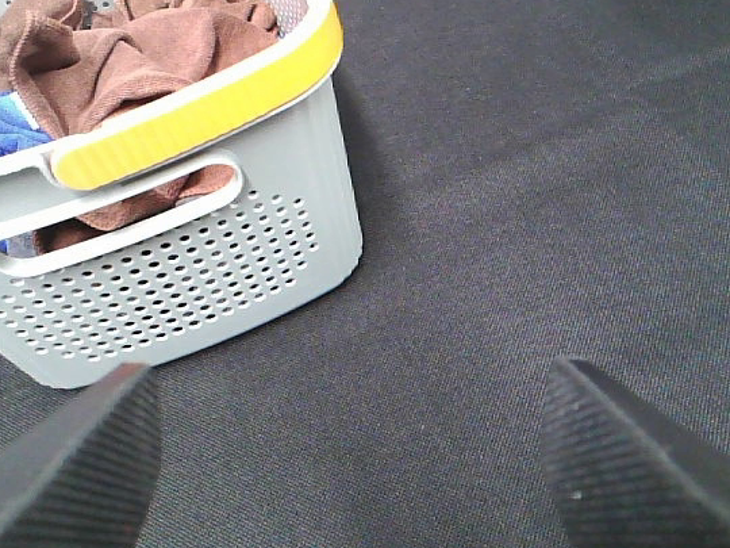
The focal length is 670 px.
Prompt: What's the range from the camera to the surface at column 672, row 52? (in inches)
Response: 20.5 in or so.

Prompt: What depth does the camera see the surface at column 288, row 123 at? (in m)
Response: Estimated at 0.314 m.

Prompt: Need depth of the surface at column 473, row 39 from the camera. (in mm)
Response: The camera is 571 mm from the surface at column 473, row 39.

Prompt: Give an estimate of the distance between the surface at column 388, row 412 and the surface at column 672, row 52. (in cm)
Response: It comes to 36.3 cm.

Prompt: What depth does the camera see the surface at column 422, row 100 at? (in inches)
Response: Estimated at 21.1 in.

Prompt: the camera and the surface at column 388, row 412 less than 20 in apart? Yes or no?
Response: Yes.

